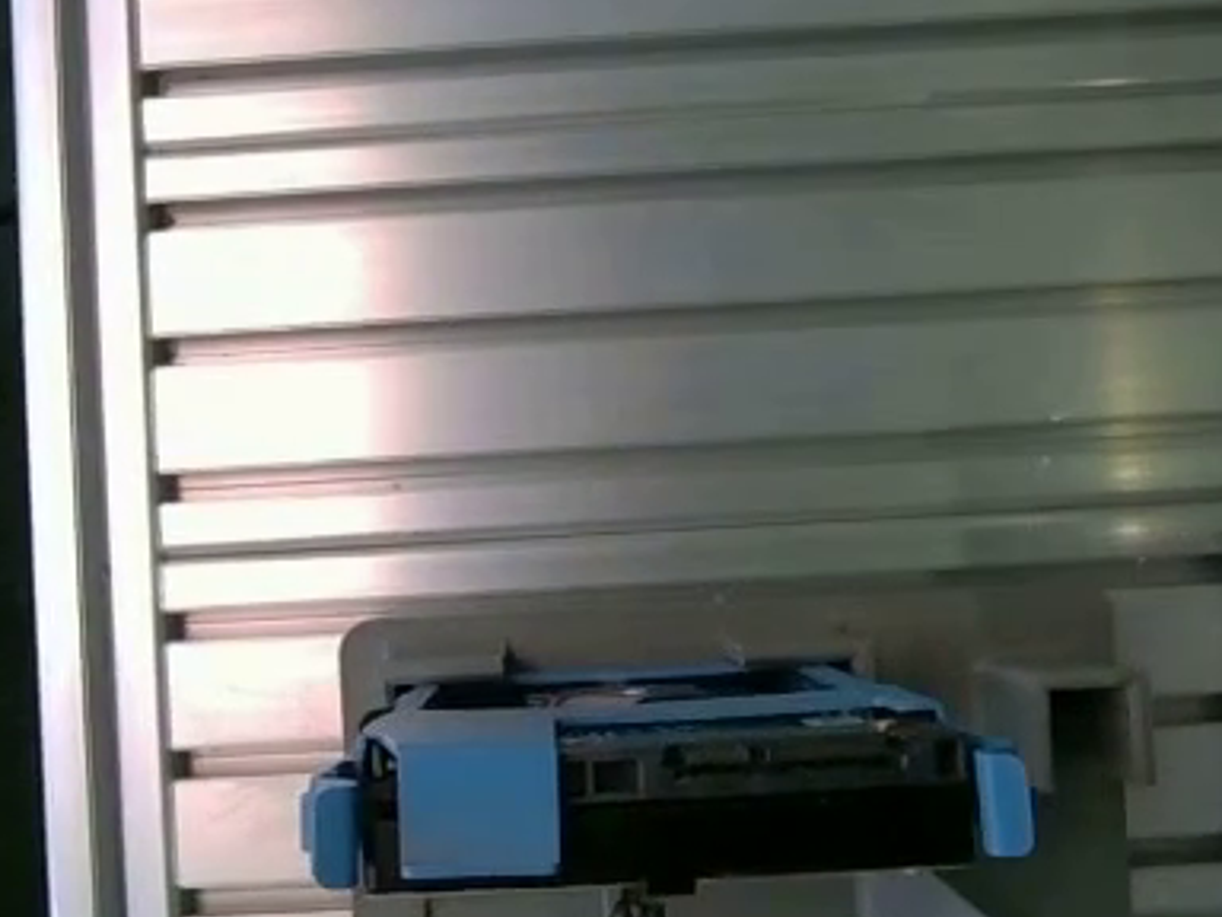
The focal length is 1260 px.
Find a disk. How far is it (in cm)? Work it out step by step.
Position in the image: (660, 781)
Edges: (316, 776), (1023, 776)
Apparent span = 1023 - 316 = 707 px
Actual span ≈ 11.3 cm
Depth = focal length · actual span / apparent span = 1260 · 11.3 / 707 = 20.1 cm
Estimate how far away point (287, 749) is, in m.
0.361
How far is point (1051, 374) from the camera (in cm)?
36.1
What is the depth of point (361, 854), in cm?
20.0
